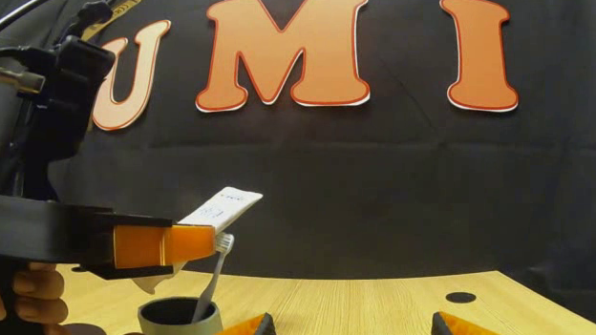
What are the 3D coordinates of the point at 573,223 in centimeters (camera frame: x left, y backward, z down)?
(-55.9, -42.5, 12.3)

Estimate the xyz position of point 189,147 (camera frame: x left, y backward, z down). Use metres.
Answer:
(0.225, -0.603, -0.049)

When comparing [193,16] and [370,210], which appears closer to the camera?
[370,210]

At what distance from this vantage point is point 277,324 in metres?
0.36

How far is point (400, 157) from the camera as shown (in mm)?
516

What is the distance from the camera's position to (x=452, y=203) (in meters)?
0.50

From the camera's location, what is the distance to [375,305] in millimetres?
401

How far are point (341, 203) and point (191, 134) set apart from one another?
34.1 cm

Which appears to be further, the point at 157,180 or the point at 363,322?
the point at 157,180

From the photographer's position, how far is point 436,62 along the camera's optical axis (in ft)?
1.61

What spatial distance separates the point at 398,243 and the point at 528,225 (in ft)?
0.89

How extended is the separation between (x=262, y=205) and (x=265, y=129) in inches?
6.39

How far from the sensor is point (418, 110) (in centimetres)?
50.3

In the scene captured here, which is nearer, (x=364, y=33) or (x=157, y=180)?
(x=364, y=33)

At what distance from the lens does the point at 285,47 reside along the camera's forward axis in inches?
21.58

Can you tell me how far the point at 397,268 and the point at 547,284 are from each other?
35.1cm

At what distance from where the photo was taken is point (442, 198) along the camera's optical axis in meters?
0.50

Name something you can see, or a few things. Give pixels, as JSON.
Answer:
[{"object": "grey cup", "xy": [177, 323]}, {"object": "toothpaste", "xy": [224, 206]}, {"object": "toothbrush", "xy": [213, 279]}]
